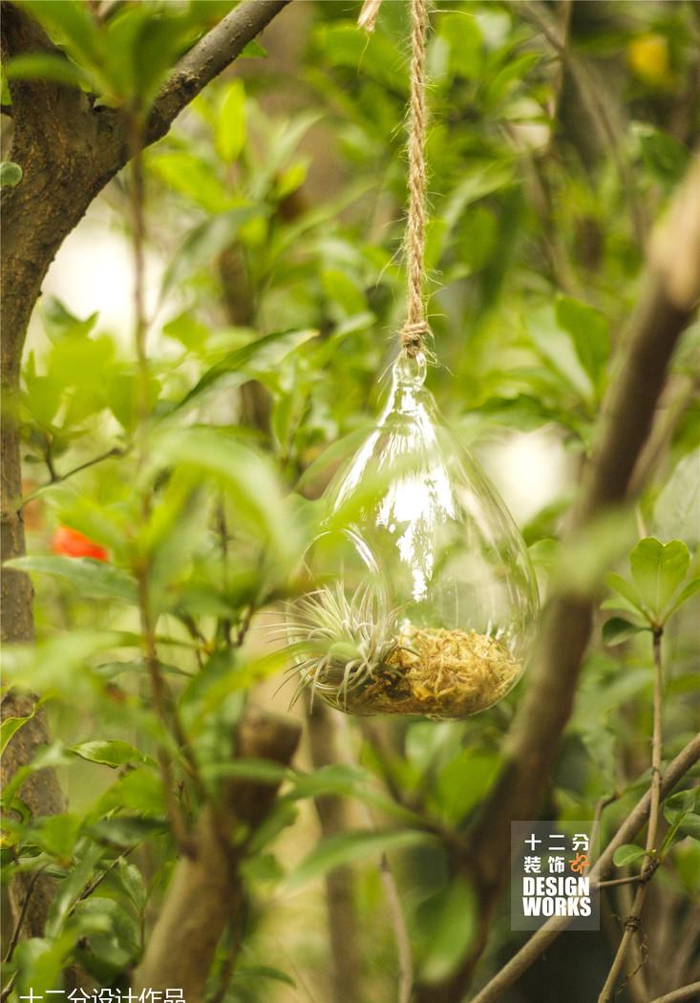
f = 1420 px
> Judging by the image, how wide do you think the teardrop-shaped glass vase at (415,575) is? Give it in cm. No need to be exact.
10
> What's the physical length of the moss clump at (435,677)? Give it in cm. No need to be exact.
9
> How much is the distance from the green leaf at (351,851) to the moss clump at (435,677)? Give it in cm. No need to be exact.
13
